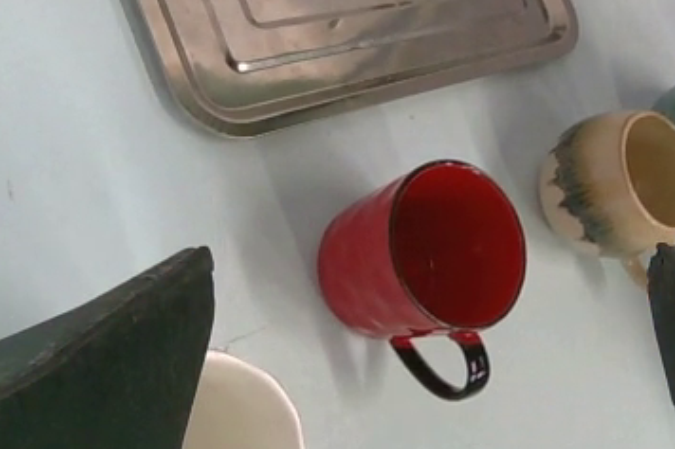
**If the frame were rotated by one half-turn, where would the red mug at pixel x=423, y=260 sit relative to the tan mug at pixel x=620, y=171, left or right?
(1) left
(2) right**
(2) right

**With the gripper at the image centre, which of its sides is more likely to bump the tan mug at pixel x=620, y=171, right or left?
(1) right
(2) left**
(1) right

